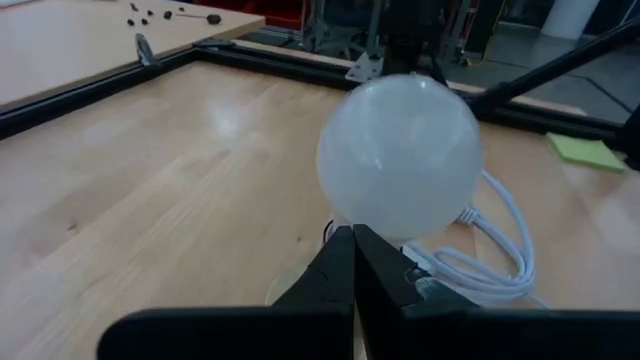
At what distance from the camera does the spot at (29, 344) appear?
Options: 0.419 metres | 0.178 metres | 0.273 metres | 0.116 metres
0.178 metres
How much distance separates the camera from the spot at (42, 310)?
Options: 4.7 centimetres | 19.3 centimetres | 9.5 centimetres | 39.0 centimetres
19.3 centimetres
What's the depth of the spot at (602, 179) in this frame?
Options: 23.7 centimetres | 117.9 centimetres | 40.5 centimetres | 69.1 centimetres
40.5 centimetres
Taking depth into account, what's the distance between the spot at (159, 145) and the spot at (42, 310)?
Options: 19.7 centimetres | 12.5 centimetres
19.7 centimetres
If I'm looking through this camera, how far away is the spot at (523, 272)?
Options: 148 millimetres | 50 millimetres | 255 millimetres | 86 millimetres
255 millimetres
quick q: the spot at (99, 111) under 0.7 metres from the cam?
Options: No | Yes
Yes
